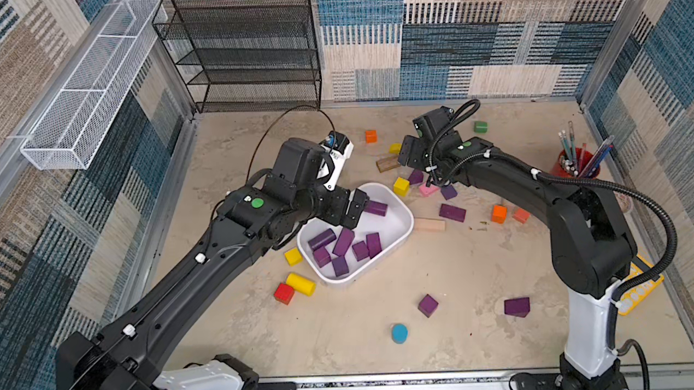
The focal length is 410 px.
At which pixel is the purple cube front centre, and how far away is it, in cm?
(428, 305), 84.5 cm
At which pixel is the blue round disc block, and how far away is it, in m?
(399, 332), 0.815 m
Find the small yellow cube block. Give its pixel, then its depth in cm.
(294, 258), 88.0 cm
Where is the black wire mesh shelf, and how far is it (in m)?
(217, 36), 1.080 m
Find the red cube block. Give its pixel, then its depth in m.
(284, 293), 0.871 m
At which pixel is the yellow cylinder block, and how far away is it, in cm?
(307, 287), 87.2 cm
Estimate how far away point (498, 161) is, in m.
0.660
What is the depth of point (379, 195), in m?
0.972
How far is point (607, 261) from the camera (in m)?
0.531
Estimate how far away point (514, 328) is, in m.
0.834
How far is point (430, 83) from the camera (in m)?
1.229
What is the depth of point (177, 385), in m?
0.510
